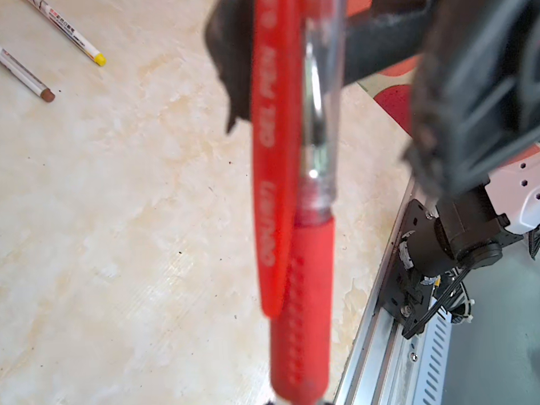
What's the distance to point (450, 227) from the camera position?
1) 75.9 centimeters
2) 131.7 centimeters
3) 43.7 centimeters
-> 3
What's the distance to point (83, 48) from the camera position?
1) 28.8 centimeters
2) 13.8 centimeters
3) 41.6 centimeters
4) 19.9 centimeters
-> 3
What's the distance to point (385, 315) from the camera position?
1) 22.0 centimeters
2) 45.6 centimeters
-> 2
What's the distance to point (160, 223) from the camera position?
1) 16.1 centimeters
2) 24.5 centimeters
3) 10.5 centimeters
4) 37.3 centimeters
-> 4
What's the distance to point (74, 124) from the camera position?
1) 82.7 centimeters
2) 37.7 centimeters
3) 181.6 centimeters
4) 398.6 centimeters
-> 2
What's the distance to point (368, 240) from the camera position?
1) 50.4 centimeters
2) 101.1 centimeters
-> 1
